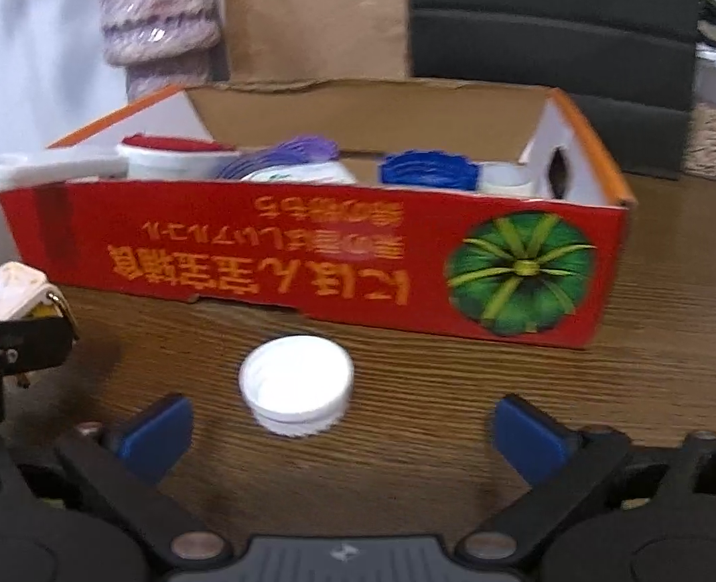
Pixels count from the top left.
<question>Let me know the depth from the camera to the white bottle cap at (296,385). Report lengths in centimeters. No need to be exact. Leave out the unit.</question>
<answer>18</answer>
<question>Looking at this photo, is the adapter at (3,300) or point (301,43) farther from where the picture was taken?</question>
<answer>point (301,43)</answer>
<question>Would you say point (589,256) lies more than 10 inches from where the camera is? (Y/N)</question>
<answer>N.</answer>
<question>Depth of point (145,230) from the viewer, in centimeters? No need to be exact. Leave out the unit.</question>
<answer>22</answer>
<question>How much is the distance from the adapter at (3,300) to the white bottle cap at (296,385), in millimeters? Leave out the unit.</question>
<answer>120</answer>
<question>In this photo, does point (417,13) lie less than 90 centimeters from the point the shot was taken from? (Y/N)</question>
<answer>Y.</answer>
